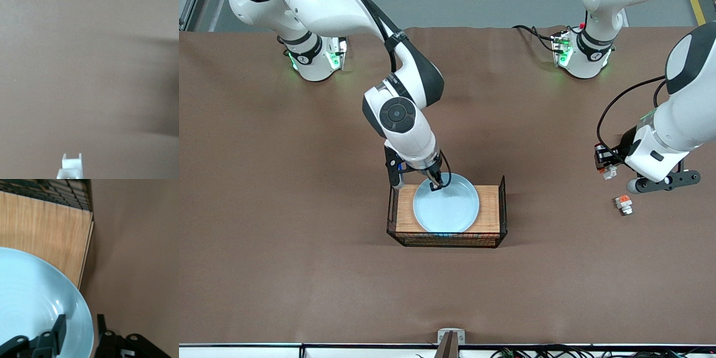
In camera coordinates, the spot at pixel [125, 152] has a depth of 20.4 in.
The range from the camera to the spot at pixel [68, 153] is 20.3 in.
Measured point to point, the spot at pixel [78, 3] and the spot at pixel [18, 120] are 9.1 in apart.
